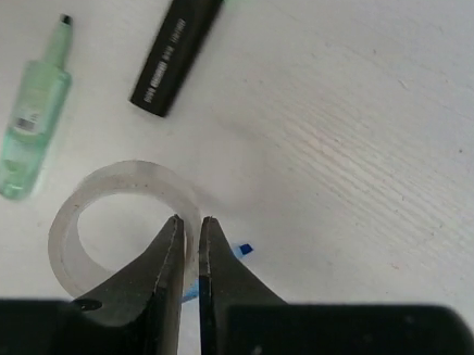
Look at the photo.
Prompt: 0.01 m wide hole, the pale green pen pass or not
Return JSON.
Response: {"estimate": false}

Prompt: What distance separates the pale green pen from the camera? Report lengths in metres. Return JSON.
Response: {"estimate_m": 0.249}

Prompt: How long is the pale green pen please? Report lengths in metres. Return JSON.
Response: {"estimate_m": 0.116}

